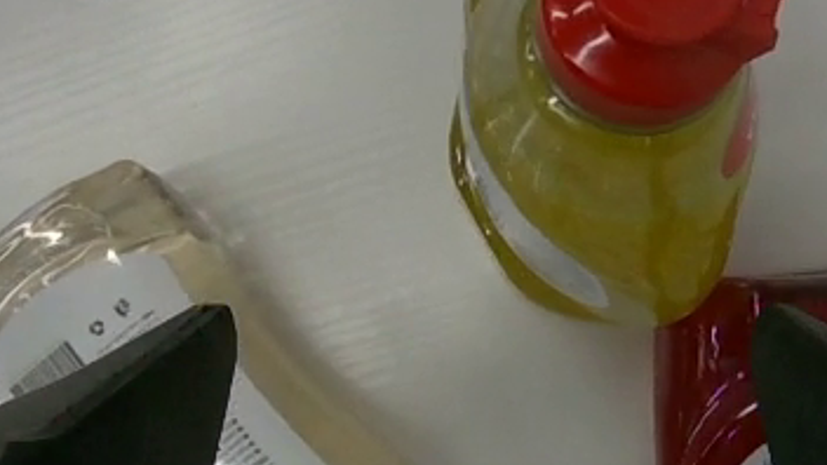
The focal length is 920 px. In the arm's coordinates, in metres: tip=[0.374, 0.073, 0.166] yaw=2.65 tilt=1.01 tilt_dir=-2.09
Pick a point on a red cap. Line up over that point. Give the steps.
Red cap: at (659, 1)
Going straight down, the gripper lands at: (475, 335)
Offset right in the picture ≈ 0.019 m
Offset up in the picture ≈ 0.039 m
Picture right, in the arm's axes = (cos(yaw), sin(yaw)) = (cos(2.65), sin(2.65)) = (-0.882, 0.472)
Picture up, in the arm's axes = (-sin(yaw), cos(yaw)) = (-0.472, -0.882)
Move = offset right * picture right + offset up * picture up = 0.019 * (-0.882, 0.472) + 0.039 * (-0.472, -0.882) = (-0.035, -0.025) m
New position = tip + move = (0.374, 0.073) + (-0.035, -0.025) = (0.339, 0.048) m
Distance to move = sqrt((-0.035)^2 + (-0.025)^2) = 0.043 m
Already lined up (within 0.02 m)? 0.043 >= 0.02, so no
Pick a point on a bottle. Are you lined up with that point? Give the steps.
Bottle: at (607, 106)
Going straight down, the gripper lands at: (475, 335)
Offset right in the picture ≈ 0.016 m
Offset up in the picture ≈ 0.030 m
Picture right, in the arm's axes = (cos(yaw), sin(yaw)) = (cos(2.65), sin(2.65)) = (-0.882, 0.472)
Picture up, in the arm's axes = (-sin(yaw), cos(yaw)) = (-0.472, -0.882)
Move = offset right * picture right + offset up * picture up = 0.016 * (-0.882, 0.472) + 0.030 * (-0.472, -0.882) = (-0.028, -0.019) m
New position = tip + move = (0.374, 0.073) + (-0.028, -0.019) = (0.346, 0.054) m
Distance to move = sqrt((-0.028)^2 + (-0.019)^2) = 0.034 m
Lined up (within 0.02 m)? 0.034 >= 0.02, so no
